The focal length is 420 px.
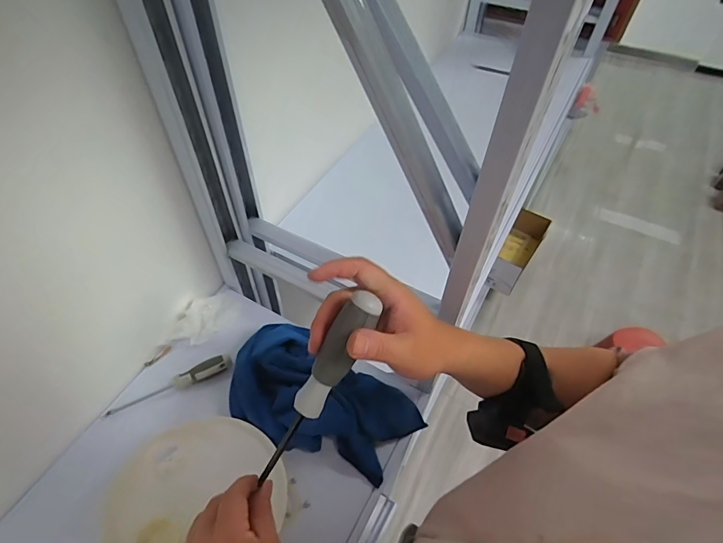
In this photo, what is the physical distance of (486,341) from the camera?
0.405 m

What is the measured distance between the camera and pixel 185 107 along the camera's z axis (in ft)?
1.646

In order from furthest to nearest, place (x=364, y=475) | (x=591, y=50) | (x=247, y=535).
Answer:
(x=591, y=50), (x=364, y=475), (x=247, y=535)

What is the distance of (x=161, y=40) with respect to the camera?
17.35 inches

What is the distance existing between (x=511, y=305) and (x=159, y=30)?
189.5 centimetres

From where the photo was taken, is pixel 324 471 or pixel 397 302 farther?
pixel 324 471

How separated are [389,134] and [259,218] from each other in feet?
1.346

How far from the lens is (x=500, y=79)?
1.368 m

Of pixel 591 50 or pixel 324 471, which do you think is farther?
pixel 591 50

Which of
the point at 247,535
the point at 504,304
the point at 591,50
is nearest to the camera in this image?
the point at 247,535

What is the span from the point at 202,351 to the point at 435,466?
37.94 inches

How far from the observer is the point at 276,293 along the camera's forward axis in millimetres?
920

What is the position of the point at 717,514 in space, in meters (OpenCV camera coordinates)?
(0.154, 0.106, 0.193)

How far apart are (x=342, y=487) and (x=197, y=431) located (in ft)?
0.694

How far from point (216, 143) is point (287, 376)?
33.6 centimetres

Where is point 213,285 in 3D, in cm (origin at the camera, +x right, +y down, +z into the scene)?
(-26.3, 2.6, 72.7)

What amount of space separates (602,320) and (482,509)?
2.098 metres

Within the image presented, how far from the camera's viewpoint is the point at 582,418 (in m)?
0.289

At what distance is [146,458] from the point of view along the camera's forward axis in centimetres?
54.4

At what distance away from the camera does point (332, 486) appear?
1.852 feet

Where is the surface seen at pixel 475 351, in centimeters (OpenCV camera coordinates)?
(10.2, 7.2, 38.6)

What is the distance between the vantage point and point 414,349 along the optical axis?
0.336 m

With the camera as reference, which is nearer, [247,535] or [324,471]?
[247,535]
